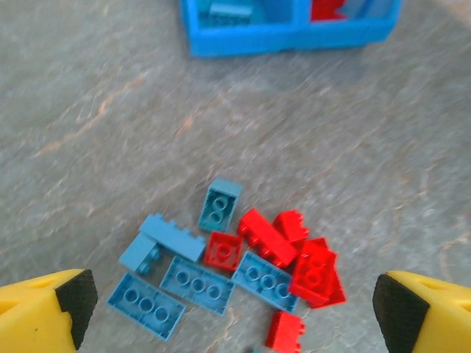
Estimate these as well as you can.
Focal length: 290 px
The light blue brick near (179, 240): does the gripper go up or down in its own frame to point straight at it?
down
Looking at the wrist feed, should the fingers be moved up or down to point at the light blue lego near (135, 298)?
down
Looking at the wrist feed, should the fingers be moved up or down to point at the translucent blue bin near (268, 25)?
up
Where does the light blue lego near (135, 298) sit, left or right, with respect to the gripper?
left
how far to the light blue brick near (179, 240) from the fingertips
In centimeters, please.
around 18.9 cm
